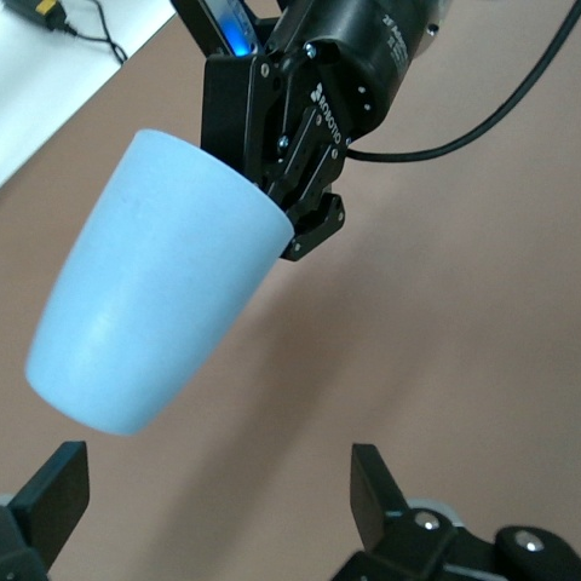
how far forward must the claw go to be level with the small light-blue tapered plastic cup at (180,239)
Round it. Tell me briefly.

0.01 metres forward.

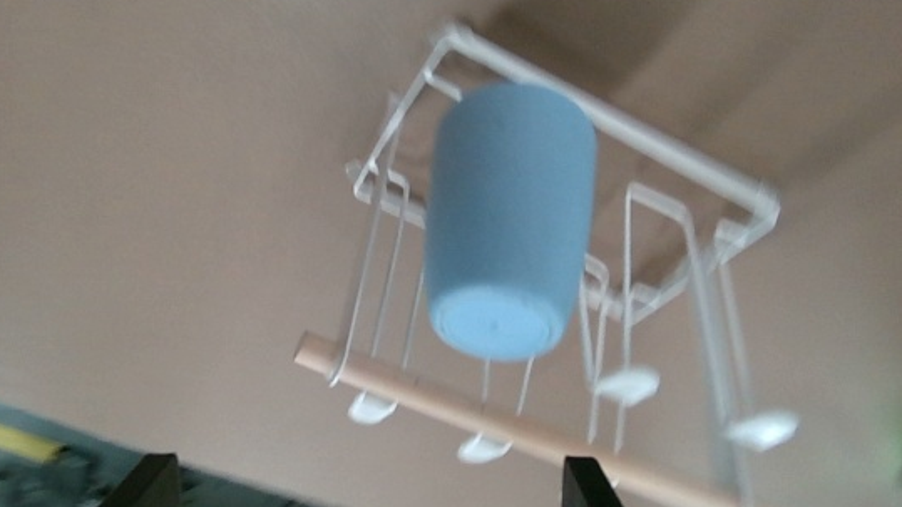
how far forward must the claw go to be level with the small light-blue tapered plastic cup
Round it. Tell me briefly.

0.08 metres forward.

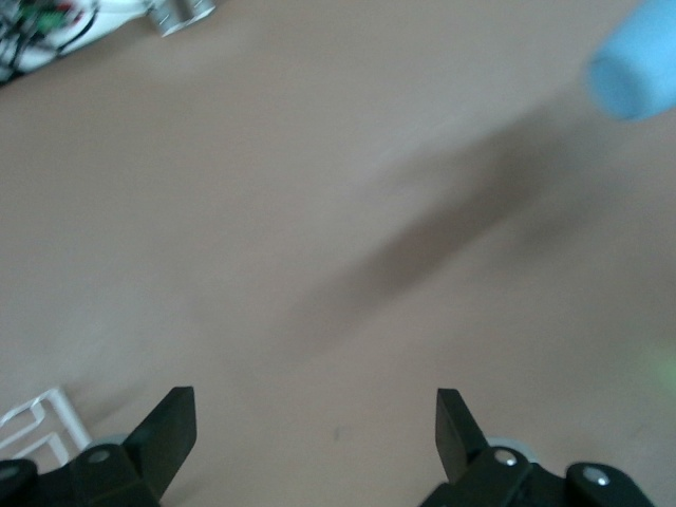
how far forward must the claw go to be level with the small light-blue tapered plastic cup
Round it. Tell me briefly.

0.22 metres forward.

